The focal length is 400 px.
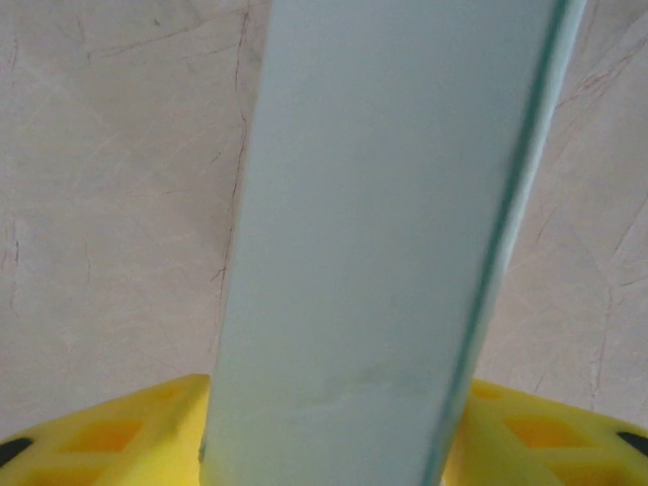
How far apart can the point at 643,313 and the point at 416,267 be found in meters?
0.18

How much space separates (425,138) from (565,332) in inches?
6.51

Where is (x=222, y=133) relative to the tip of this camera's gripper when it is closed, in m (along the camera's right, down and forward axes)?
(-0.037, -0.078, 0.059)

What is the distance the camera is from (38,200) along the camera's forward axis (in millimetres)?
151

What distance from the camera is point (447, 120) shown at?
0.07 m

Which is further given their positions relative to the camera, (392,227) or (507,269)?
(507,269)

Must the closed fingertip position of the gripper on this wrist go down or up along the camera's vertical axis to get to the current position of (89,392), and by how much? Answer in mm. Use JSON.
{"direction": "down", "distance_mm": 29}

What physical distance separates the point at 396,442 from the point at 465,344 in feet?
0.08

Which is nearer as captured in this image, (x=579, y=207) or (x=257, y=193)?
(x=257, y=193)

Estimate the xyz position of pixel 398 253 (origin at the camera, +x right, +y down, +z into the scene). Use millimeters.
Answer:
(14, 2, 72)

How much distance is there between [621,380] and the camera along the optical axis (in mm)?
196

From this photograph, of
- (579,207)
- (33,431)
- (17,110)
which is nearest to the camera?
(33,431)

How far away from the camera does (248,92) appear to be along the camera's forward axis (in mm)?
149

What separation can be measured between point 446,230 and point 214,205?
109 mm

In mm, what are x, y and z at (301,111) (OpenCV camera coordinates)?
(-3, -24, 73)

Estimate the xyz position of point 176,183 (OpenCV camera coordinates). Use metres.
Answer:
(-0.055, -0.024, 0.154)

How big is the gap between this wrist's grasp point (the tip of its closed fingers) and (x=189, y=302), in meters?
0.09

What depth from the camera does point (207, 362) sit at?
0.568 ft

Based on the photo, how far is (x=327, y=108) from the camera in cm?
7.2

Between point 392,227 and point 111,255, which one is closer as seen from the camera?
point 392,227

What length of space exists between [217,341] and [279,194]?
11.4cm

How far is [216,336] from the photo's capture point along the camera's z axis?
0.17 m

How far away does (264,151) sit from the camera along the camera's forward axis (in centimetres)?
7.6

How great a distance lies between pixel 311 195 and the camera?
74 mm

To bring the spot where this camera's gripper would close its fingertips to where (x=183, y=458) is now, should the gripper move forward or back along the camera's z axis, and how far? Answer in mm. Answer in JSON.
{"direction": "back", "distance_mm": 18}

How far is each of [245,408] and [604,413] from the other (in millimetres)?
205

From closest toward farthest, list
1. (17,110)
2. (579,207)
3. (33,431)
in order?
(33,431) < (17,110) < (579,207)
